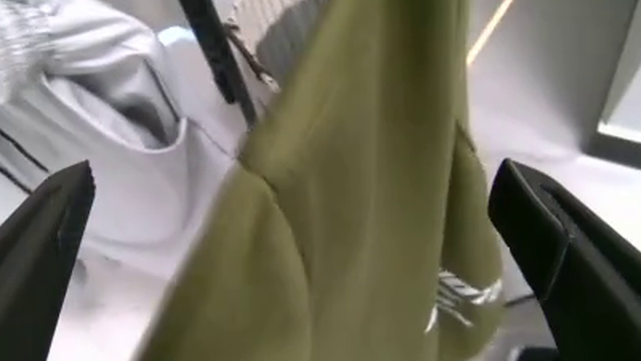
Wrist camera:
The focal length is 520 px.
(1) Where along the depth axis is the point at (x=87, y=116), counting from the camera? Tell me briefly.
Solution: Relative to the camera, the point at (x=87, y=116) sits at a depth of 460 millimeters.
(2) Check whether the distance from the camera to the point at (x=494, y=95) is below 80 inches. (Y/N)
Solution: Y
